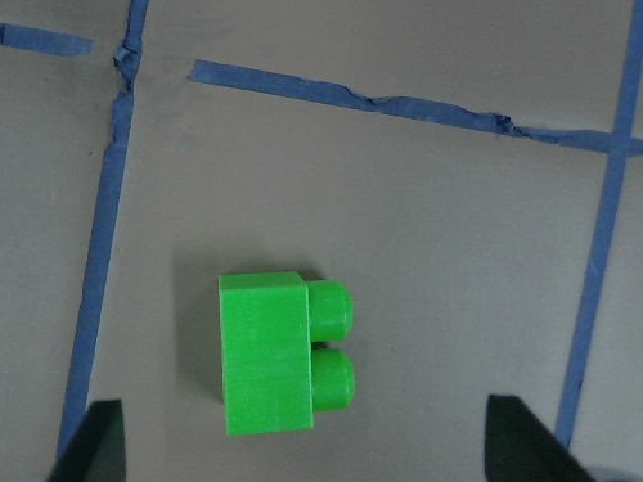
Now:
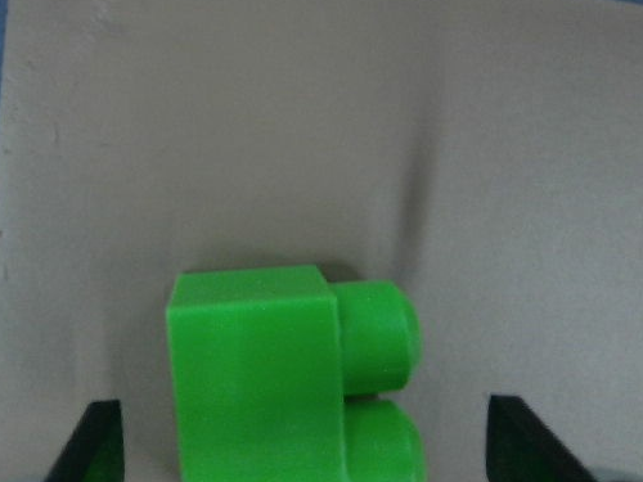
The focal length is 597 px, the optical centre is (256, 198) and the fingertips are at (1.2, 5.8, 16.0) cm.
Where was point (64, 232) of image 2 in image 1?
[155, 250]
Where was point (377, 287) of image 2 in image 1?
[330, 283]
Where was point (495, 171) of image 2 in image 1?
[398, 220]
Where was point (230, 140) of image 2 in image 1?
[250, 201]
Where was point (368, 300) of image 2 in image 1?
[325, 290]
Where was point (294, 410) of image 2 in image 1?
[284, 347]
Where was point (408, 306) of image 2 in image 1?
[346, 295]
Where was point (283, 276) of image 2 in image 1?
[278, 277]
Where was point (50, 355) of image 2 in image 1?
[144, 321]
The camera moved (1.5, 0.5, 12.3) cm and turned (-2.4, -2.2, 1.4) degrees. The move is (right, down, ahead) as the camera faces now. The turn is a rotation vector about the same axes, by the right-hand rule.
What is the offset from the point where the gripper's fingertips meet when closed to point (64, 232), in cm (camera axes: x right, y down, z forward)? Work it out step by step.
Same point in image 1: (155, 250)
Lens distortion: small
Corrected for the turn = (155, 250) rotated by (2.4, 2.2, -1.4) degrees = (180, 227)
Shift in x = 180 - 64 = 116 px
Pixels from centre = 180 - 256 = -76 px
Depth = (focal length × move right - pixels from centre × move ahead) / shift = (597 × 1.5 - (-76) × 12.3) / 116 = (895.5 - (-934.8)) / 116 = 1830.3 / 116 = 15.8 cm
Right of the camera = (x - centre x) × depth / focal length = (64 - 256) × 15.8 / 597 = -5.1 cm
Down from the camera = (y - centre y) × depth / focal length = (232 - 198) × 15.8 / 597 = 0.9 cm
Offset = (right, down, depth) - fingertips = (-5.1, 0.9, 15.8) - (1.2, 5.8, 16.0) = (-6.3, -4.9, -0.2) cm
Would closing now pinch that exact spot? no
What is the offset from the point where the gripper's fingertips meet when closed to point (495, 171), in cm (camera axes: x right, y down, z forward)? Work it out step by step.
Same point in image 1: (398, 220)
Lens distortion: small
Corrected for the turn = (398, 220) rotated by (2.4, 2.2, -1.4) degrees = (423, 191)
Shift in x = 423 - 495 = -72 px
Pixels from centre = 423 - 256 = 167 px
Depth = (focal length × move right - pixels from centre × move ahead) / shift = (597 × 1.5 - 167 × 12.3) / (-72) = (895.5 - 2054.1) / (-72) = -1158.6 / (-72) = 16.1 cm
Right of the camera = (x - centre x) × depth / focal length = (495 - 256) × 16.1 / 597 = 6.4 cm
Down from the camera = (y - centre y) × depth / focal length = (171 - 198) × 16.1 / 597 = -0.7 cm
Offset = (right, down, depth) - fingertips = (6.4, -0.7, 16.1) - (1.2, 5.8, 16.0) = (5.2, -6.5, 0.1) cm
Would closing now pinch that exact spot? no
